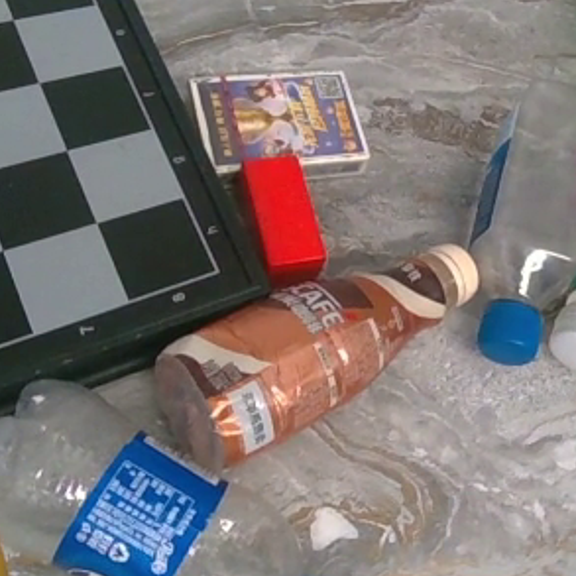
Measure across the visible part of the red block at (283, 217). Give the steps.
True size ≈ 3.0 cm
Opposite edges: (255, 226), (313, 209)
Size in pixels = √((313 - 255)² + (226 - 209)²) = 60 px
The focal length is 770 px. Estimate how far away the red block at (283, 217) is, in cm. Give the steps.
Distance from the camera = focal length × true size / size in pixels = 770 × 3.0 / 60 = 38.5 cm
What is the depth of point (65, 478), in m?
0.276
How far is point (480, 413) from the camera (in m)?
0.392
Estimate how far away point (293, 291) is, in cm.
34.2
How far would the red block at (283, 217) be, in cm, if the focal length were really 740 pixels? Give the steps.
Distance from the camera = focal length × true size / size in pixels = 740 × 3.0 / 60 = 37.0 cm
